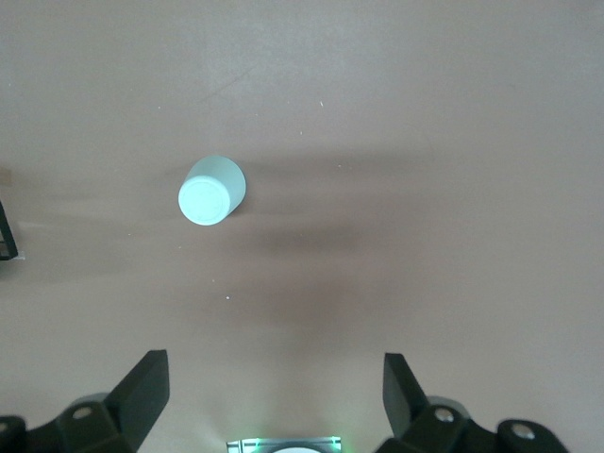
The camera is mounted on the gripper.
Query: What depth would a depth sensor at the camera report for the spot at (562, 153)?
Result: It's 0.474 meters away.
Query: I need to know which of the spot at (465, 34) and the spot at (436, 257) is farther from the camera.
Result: The more distant is the spot at (436, 257).
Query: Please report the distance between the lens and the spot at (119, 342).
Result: About 0.555 meters from the camera.
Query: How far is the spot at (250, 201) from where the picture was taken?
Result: Its depth is about 0.485 meters.
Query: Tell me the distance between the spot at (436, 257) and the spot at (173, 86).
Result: About 0.413 meters.
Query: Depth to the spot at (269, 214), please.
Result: Around 0.492 meters.
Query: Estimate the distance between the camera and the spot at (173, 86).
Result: The camera is 0.435 meters from the spot at (173, 86).
